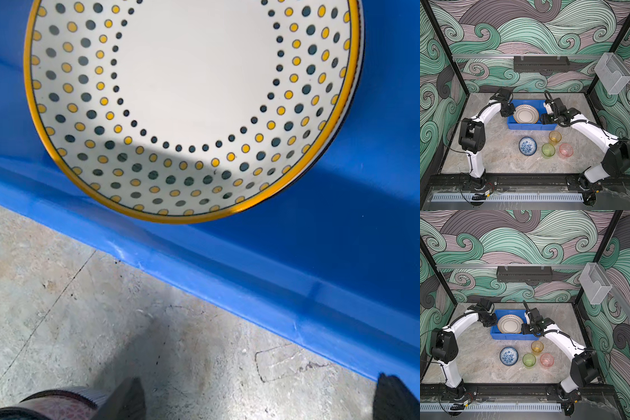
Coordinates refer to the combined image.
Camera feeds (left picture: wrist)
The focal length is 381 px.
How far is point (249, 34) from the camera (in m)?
0.25
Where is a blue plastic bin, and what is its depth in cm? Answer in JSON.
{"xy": [286, 294], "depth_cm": 18.0}
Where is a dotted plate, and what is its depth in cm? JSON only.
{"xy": [193, 47], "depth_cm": 25.3}
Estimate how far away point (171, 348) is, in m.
0.28
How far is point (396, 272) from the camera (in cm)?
23.9
